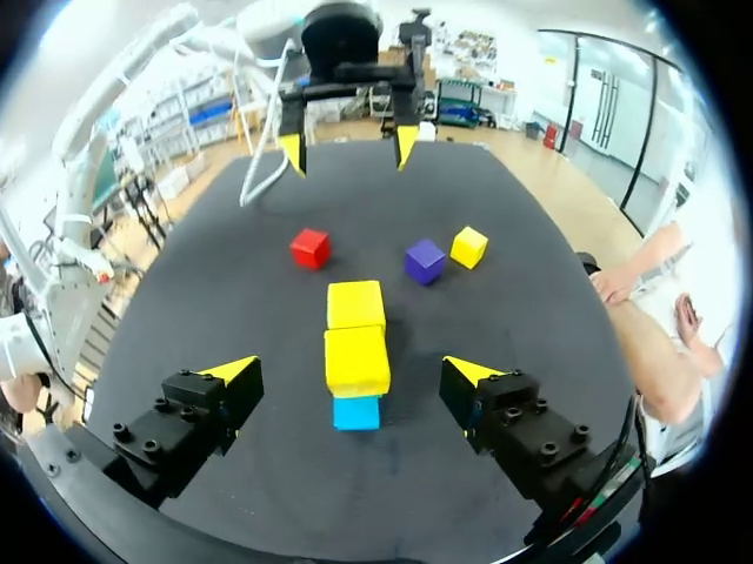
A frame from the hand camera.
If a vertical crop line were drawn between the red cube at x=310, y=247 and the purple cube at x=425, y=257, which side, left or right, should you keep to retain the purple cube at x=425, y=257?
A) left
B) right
B)
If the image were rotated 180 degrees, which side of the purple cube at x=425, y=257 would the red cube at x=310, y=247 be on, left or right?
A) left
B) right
B)
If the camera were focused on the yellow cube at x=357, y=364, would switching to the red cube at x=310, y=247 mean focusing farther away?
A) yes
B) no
A)
